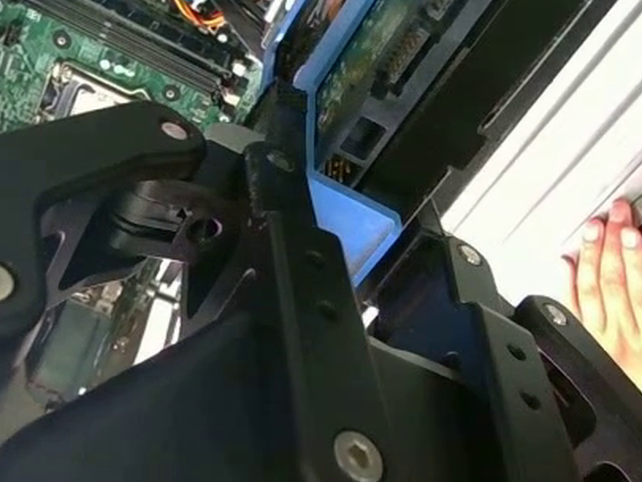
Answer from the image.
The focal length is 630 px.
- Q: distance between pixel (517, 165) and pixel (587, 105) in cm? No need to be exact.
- About 6 centimetres, straight-line.
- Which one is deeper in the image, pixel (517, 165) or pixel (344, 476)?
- Pixel (517, 165), it's more distant.
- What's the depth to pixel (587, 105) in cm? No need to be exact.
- I'd say 43 centimetres.
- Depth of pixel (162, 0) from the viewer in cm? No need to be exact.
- About 36 centimetres from the camera.
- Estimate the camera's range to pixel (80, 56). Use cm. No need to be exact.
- The depth is 39 centimetres.
